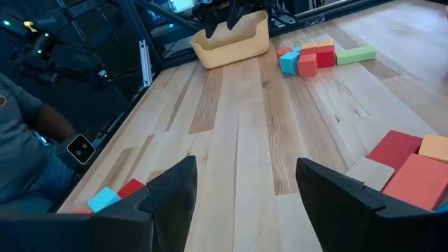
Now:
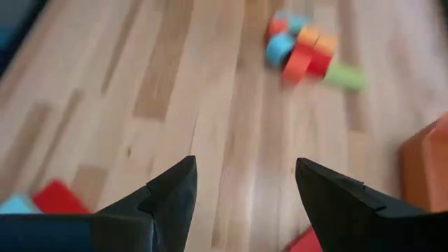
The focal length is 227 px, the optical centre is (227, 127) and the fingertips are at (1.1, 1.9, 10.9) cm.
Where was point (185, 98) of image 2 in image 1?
[227, 112]
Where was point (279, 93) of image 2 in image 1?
[303, 84]
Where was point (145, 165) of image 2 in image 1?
[202, 157]
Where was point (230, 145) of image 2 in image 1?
[271, 123]
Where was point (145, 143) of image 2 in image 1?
[200, 145]
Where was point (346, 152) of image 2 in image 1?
[388, 90]
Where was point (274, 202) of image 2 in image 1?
[329, 144]
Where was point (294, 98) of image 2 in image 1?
[317, 82]
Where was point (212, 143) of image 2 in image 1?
[255, 127]
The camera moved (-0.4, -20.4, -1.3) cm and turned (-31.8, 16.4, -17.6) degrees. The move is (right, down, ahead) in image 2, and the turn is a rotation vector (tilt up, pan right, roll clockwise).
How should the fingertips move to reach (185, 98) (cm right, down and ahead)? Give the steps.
In image 1: (227, 112)
Lens distortion: small
Without the rotation = (227, 112) rotated by (31.8, -16.4, 17.6) degrees = (181, -49)
Disparity in y = -49 − 98 = -147 px
Pixels from centre = -49 − 127 = -176 px
Depth = (focal length × move down − pixels from centre × move ahead) ÷ disparity = (227 × (-20.4) − (-176) × (-1.3)) ÷ (-147) = (-4630.8 − 228.8) ÷ (-147) = -4859.6 ÷ (-147) = 33.1 cm
Right of the camera = (x − centre x) × depth ÷ focal length = (185 − 227) × 33.1 ÷ 227 = -6.1 cm
Down from the camera = (y − centre y) × depth ÷ focal length = (98 − 127) × 33.1 ÷ 227 = -4.2 cm
Offset = (right, down, depth) − fingertips = (-6.1, -4.2, 33.1) − (1.1, 1.9, 10.9) = (-7.2, -6.1, 22.2) cm
Would the fingertips close on that exact spot? no
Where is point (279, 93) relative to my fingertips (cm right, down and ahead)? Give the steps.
In image 1: (303, 84)
Lens distortion: small
Without the rotation = (303, 84) rotated by (31.8, -16.4, 17.6) degrees = (279, -45)
Disparity in y = -45 − 93 = -138 px
Pixels from centre = -45 − 127 = -172 px
Depth = (focal length × move down − pixels from centre × move ahead) ÷ disparity = (227 × (-20.4) − (-172) × (-1.3)) ÷ (-138) = (-4630.8 − 223.6) ÷ (-138) = -4854.4 ÷ (-138) = 35.2 cm
Right of the camera = (x − centre x) × depth ÷ focal length = (279 − 227) × 35.2 ÷ 227 = 8.1 cm
Down from the camera = (y − centre y) × depth ÷ focal length = (93 − 127) × 35.2 ÷ 227 = -5.3 cm
Offset = (right, down, depth) − fingertips = (8.1, -5.3, 35.2) − (1.1, 1.9, 10.9) = (7.0, -7.2, 24.3) cm
Would the fingertips close on that exact spot? no
